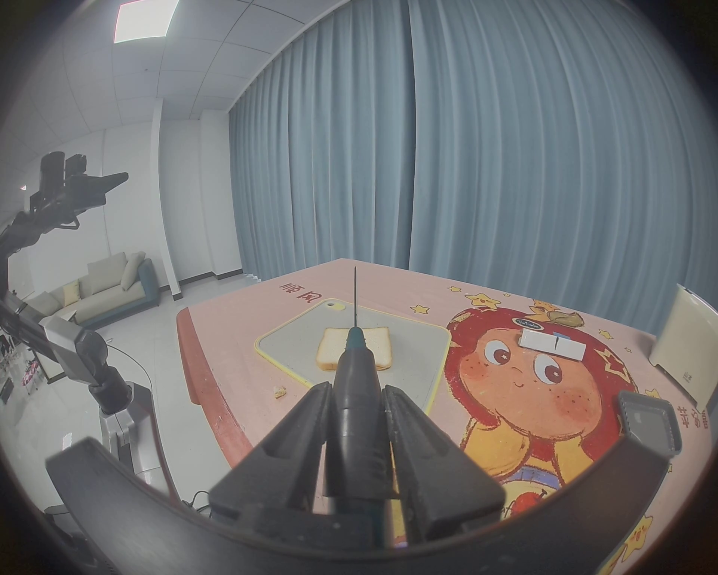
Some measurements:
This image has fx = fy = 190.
### delta depth the surface at [239, 245] vs the surface at [261, 239] in centimeters?
62.0 cm

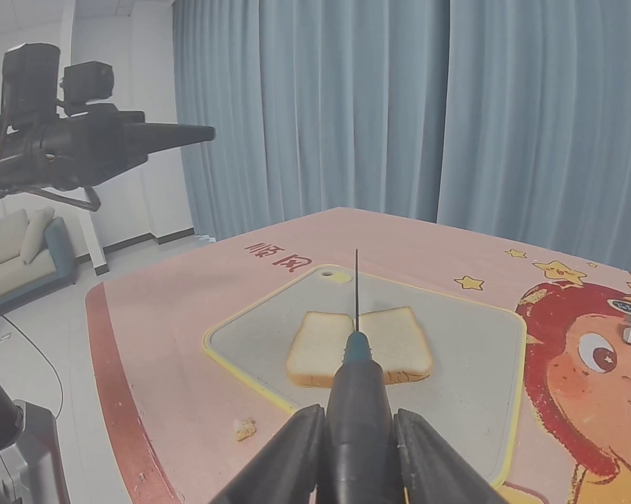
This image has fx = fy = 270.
### delta depth the surface at [225, 204] vs the surface at [477, 287] in centimeters?
210.0 cm

